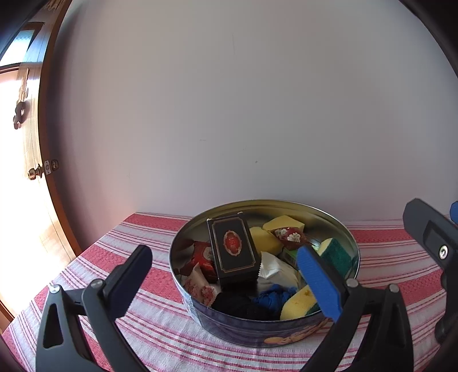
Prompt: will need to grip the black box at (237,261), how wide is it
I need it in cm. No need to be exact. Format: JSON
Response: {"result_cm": 5}

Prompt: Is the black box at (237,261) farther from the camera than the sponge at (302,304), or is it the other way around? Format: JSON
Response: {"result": "black box"}

